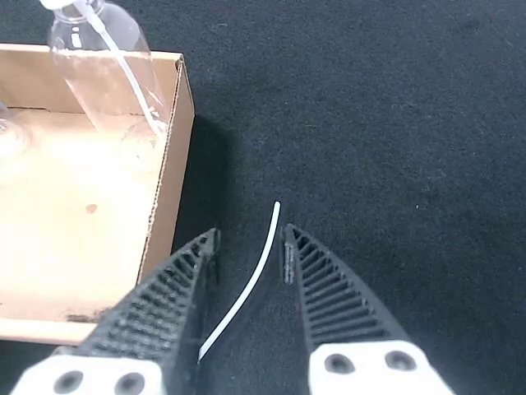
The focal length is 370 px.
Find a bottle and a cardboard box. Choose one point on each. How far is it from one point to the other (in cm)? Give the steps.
Bottle: pixel (99, 49), depth ≈ 15.5 cm
Cardboard box: pixel (88, 220), depth ≈ 21.9 cm
Gap across the image ≈ 8.2 cm
Depth gap = 21.9 - 15.5 = 6.4 cm
Straight-line distance = sqrt(gap across the image^2 + depth gap^2) = sqrt(8.2^2 + 6.4^2) = 10.4 cm
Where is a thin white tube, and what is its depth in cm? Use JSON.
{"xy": [243, 296], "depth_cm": 19.7}
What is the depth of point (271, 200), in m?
0.22
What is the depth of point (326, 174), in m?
0.23
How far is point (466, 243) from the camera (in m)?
0.20
